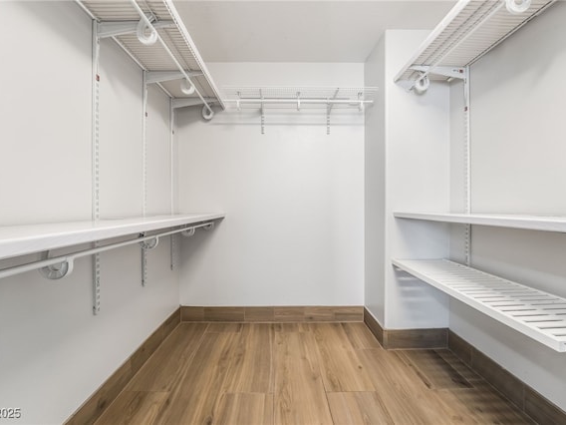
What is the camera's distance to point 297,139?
225 cm

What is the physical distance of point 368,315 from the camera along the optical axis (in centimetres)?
216

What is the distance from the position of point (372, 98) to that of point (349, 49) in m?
0.39

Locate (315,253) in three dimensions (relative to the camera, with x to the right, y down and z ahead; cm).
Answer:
(26, 34, 227)

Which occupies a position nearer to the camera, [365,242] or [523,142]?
[523,142]

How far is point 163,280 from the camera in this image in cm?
198

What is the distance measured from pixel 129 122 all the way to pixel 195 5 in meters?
0.78

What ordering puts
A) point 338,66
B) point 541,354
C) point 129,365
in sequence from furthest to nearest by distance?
point 338,66 > point 129,365 > point 541,354

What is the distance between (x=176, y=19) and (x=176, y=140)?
1.17m

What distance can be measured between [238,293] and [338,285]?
812 mm

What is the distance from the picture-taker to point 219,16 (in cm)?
170

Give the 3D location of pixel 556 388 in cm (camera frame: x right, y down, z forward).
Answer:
(111, 71, 113)

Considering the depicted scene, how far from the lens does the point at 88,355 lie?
1177 mm

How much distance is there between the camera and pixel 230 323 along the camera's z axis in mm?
2234

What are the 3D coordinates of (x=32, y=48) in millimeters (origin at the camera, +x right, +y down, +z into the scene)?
(-834, -546, 931)

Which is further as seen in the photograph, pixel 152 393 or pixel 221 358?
pixel 221 358

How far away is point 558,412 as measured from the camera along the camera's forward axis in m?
1.11

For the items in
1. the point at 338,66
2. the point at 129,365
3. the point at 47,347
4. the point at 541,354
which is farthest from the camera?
the point at 338,66

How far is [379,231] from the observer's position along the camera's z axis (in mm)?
1970

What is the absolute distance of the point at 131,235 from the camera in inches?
59.9

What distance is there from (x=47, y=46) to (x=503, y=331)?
7.60ft

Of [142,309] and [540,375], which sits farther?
[142,309]

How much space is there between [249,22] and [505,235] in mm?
1902
